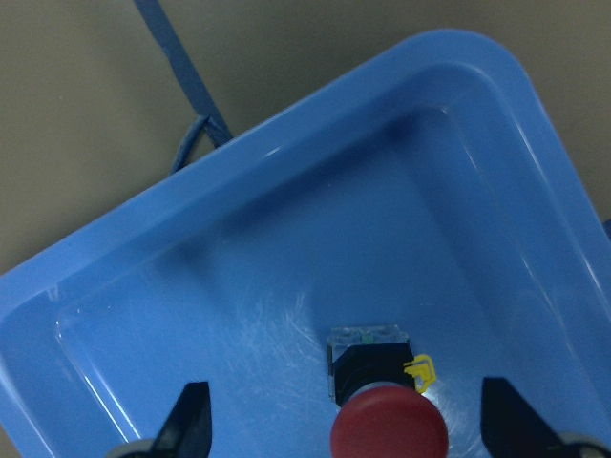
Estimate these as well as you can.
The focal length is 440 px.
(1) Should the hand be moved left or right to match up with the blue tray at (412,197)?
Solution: right
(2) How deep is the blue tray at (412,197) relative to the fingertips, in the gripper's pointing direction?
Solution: 0.049 meters
